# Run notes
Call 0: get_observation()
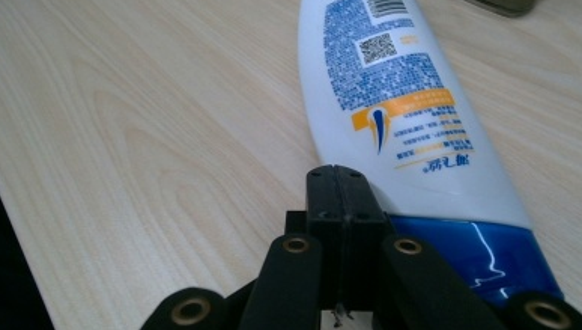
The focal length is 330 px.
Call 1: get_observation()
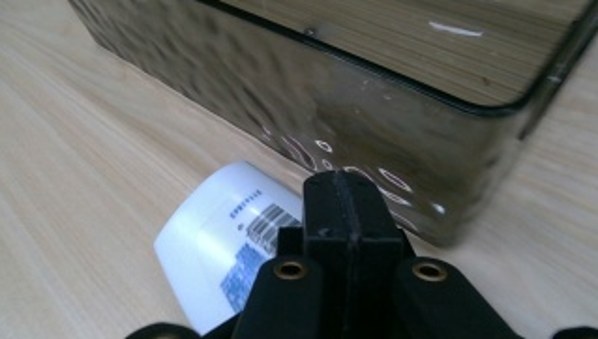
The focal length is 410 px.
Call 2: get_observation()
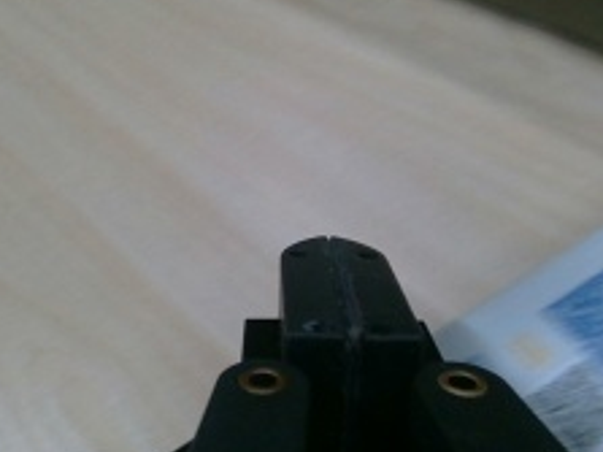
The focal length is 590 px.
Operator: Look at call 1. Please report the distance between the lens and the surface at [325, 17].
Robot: around 25 cm
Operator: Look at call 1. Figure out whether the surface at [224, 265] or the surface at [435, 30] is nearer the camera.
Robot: the surface at [224, 265]
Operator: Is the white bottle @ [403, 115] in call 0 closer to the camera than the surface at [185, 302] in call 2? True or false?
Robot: true
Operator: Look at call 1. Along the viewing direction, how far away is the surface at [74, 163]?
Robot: around 21 cm
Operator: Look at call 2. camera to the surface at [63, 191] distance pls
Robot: around 19 cm
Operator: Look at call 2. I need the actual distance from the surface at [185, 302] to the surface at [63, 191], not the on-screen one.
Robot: around 6 cm
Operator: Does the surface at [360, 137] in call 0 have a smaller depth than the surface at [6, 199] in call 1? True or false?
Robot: true
